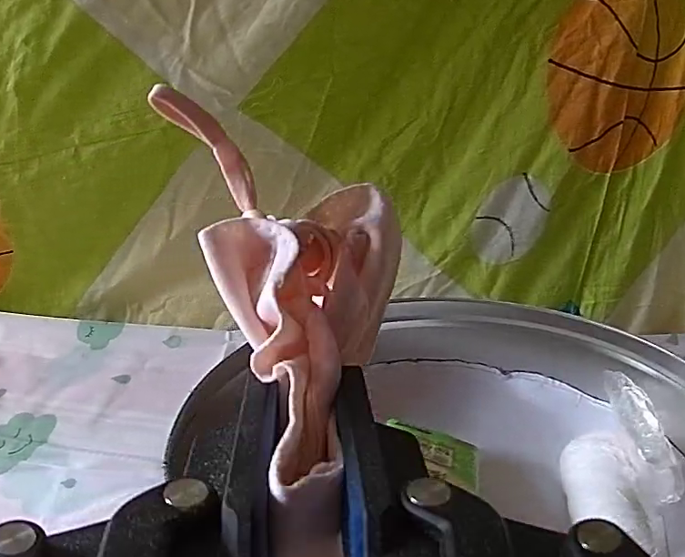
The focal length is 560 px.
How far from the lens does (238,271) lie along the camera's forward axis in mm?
118

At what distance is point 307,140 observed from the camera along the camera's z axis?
38.4cm

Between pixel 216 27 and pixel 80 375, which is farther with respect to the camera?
pixel 80 375

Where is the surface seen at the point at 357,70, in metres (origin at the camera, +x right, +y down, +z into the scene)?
(0.011, -0.141, 0.362)

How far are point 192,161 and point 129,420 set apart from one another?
0.597 ft

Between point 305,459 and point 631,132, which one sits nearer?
point 305,459

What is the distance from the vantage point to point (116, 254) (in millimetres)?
409

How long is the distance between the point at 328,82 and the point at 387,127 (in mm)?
54

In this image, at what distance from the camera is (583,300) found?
436mm

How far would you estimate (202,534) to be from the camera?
76mm

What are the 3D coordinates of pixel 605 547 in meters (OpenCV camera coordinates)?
(0.038, 0.039, 0.068)

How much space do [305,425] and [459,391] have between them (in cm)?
26.4

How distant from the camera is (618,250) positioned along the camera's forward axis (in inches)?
16.41

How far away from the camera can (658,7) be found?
34.0 centimetres

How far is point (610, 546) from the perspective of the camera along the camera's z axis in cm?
6.8

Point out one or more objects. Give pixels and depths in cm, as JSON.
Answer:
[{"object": "white roll", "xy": [609, 478], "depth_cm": 22.8}]

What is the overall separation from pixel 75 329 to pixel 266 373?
14.41 inches

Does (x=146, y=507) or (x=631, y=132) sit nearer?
(x=146, y=507)
